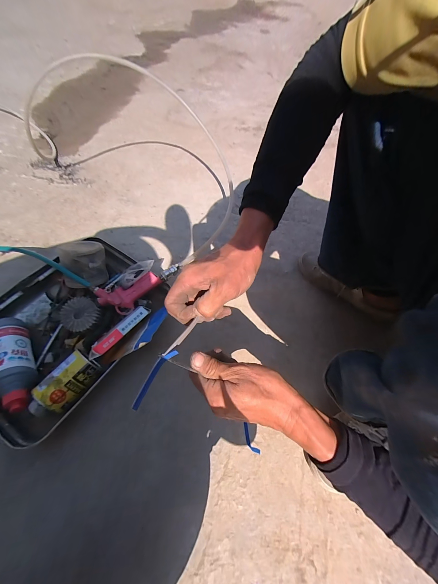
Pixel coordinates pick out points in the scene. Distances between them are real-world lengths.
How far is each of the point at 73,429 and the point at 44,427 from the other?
48 millimetres

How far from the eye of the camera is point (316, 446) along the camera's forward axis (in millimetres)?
230

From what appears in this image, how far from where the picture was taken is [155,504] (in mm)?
360

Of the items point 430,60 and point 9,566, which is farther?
point 9,566

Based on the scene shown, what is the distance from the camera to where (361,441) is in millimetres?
239

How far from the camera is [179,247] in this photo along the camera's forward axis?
63.9 cm

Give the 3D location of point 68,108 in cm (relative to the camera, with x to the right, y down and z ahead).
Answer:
(-73.6, -89.5, 110.4)

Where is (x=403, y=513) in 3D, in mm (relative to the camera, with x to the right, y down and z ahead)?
(171, 204, 209)

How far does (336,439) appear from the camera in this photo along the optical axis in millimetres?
232

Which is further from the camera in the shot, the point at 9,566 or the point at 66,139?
the point at 66,139

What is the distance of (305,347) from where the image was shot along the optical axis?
516 mm

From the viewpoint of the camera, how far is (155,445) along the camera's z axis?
39.8 centimetres

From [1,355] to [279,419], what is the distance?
0.459 m

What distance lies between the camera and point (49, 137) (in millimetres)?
931

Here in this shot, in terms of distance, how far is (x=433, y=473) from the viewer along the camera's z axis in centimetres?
10.4

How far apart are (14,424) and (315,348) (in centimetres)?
58.0

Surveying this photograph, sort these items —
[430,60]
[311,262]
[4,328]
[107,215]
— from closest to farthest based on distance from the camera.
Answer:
[430,60]
[4,328]
[311,262]
[107,215]

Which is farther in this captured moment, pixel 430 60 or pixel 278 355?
pixel 278 355

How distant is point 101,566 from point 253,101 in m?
1.826

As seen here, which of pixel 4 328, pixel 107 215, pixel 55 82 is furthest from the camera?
pixel 55 82

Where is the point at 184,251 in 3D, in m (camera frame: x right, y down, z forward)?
(-0.096, -0.112, 0.632)

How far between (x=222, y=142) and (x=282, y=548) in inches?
49.23

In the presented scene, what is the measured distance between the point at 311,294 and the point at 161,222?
0.484m
